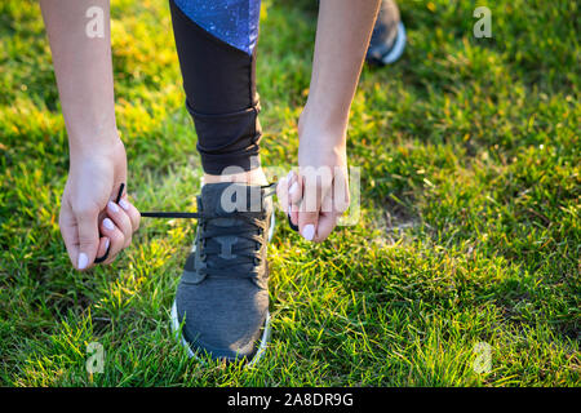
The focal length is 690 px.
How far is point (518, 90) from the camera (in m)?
0.940
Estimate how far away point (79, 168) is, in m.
0.640
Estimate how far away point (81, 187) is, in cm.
63.7
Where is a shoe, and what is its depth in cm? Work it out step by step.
Position in the image: (226, 274)
Edges: (220, 359), (234, 183)
Apparent span = sqrt((234 - 220)^2 + (359 - 183)^2) = 177 px
Physical span: about 18.5 cm
Depth = focal length * physical span / apparent span = 690 * 18.5 / 177 = 72.1 cm
